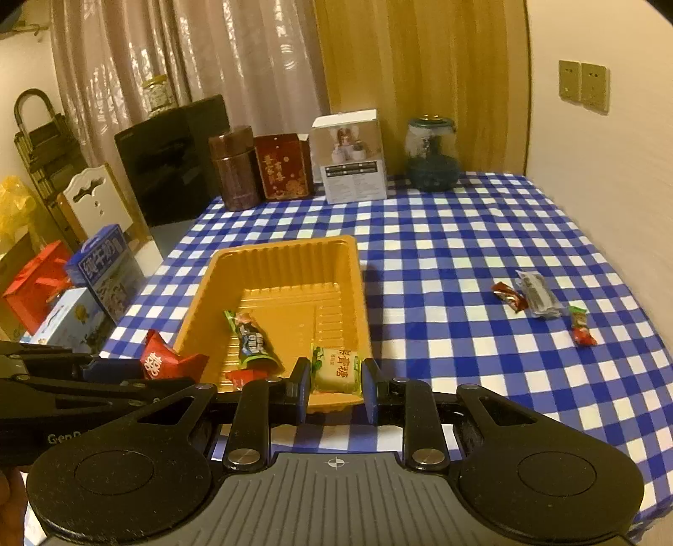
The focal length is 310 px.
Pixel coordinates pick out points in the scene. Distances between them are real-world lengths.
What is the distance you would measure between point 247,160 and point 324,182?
0.629 feet

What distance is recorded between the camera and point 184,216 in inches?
37.57

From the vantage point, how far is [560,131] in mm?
483

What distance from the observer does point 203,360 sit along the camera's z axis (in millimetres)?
187

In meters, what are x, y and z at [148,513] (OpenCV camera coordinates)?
(-0.031, 0.037, 0.036)

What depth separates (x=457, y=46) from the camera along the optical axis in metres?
0.516

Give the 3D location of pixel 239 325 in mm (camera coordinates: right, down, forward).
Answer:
(-120, 43, 383)

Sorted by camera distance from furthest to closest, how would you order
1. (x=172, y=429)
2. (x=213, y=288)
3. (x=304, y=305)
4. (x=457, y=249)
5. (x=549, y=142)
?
1. (x=549, y=142)
2. (x=457, y=249)
3. (x=304, y=305)
4. (x=213, y=288)
5. (x=172, y=429)

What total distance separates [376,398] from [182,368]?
0.135 metres

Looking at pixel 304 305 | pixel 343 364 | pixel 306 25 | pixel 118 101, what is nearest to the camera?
pixel 343 364

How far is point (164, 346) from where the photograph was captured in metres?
0.186

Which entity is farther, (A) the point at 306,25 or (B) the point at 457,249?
(A) the point at 306,25

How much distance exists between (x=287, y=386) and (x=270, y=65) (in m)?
1.661

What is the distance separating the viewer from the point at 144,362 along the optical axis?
0.178 metres

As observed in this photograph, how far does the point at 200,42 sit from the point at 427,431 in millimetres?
1842

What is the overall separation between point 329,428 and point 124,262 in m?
0.937

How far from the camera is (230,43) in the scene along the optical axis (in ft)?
3.759

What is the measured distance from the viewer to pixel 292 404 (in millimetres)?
91

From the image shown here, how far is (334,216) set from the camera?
634 millimetres

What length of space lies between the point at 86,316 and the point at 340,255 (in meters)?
0.785

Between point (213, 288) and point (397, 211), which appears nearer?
point (213, 288)

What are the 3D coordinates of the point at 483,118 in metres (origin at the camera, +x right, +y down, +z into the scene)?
(0.365, -0.424, 0.626)

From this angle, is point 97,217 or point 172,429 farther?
point 97,217
